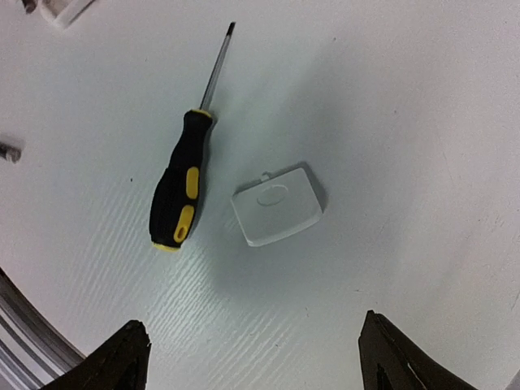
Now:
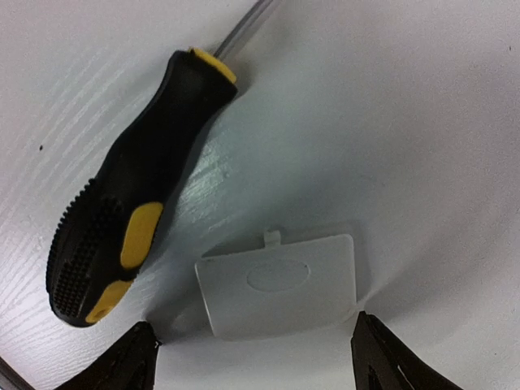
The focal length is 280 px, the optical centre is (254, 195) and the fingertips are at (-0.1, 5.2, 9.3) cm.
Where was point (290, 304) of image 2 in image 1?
[286, 211]
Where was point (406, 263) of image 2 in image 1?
[340, 172]
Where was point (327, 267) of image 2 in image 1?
[296, 186]
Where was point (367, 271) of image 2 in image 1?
[319, 183]
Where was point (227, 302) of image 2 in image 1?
[251, 218]
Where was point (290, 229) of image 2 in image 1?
[272, 172]
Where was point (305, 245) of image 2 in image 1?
[281, 177]
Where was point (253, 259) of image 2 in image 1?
[258, 189]
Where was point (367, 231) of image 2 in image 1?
[310, 164]
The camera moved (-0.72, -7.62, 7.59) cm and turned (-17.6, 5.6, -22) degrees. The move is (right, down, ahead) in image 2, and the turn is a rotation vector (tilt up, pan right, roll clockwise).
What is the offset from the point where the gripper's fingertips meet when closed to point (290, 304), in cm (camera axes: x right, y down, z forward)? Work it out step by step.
Same point in image 1: (286, 211)
Lens distortion: small
Corrected for the turn = (286, 211) rotated by (17.6, -5.6, 22) degrees = (268, 132)
Parallax in y = 132 − 304 = -172 px
Pixels from centre = 132 − 195 = -63 px
Depth = (focal length × move down − pixels from centre × move ahead) / parallax = (280 × (-7.62) − (-63) × 7.59) / (-172) = (-2133.6 − (-478.17)) / (-172) = -1655.43 / (-172) = 9.6 cm
Right of the camera ≈ 1.3 cm
Down from the camera ≈ 4.0 cm
From the fingertips = (right, down, depth) − fingertips = (1.3, 4.0, 9.6) − (-0.1, 5.2, 9.3) = (1.4, -1.2, 0.3) cm
Between the fingers? maybe
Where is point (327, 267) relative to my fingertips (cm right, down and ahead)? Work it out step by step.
Same point in image 1: (296, 186)
Lens distortion: small
Corrected for the turn = (296, 186) rotated by (17.6, -5.6, 22) degrees = (287, 111)
Parallax in y = 111 − 267 = -156 px
Pixels from centre = 111 − 195 = -84 px
Depth = (focal length × move down − pixels from centre × move ahead) / parallax = (280 × (-7.62) − (-84) × 7.59) / (-156) = (-2133.6 − (-637.56)) / (-156) = -1496.04 / (-156) = 9.6 cm
Right of the camera ≈ 2.6 cm
Down from the camera ≈ 2.6 cm
From the fingertips = (right, down, depth) − fingertips = (2.6, 2.6, 9.6) − (-0.1, 5.2, 9.3) = (2.7, -2.6, 0.3) cm
Between the fingers? no
